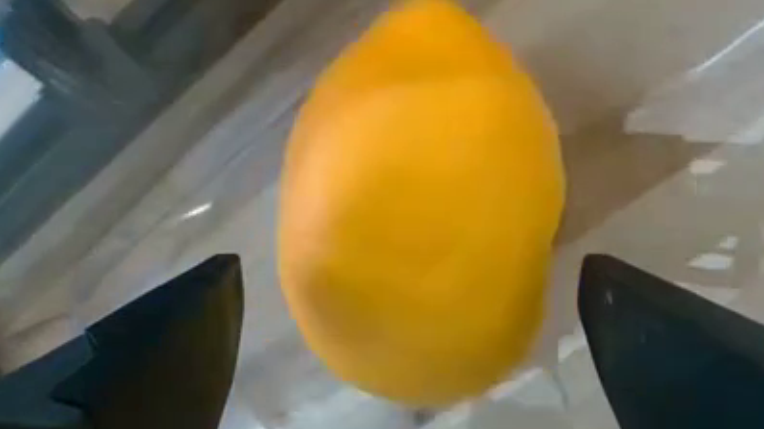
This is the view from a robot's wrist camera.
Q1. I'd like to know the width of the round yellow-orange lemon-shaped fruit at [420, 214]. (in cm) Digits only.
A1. 4.8

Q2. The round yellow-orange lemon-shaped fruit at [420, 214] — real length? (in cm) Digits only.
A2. 7.1

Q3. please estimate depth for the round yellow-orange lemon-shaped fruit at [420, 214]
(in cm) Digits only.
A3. 10.3

